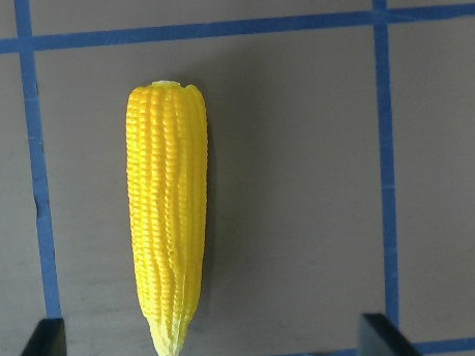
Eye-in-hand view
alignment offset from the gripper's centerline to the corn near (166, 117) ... Left: 15 mm / up: 67 mm.
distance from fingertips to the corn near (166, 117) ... 150 mm.
